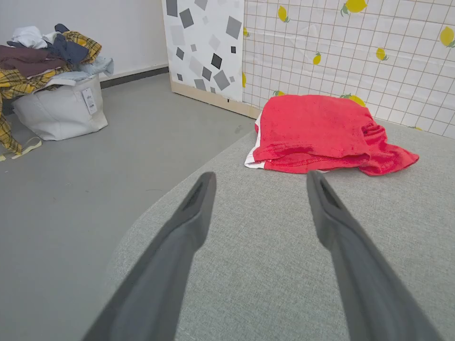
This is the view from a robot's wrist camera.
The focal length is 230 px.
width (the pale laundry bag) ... 219 mm
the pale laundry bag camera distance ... 934 mm
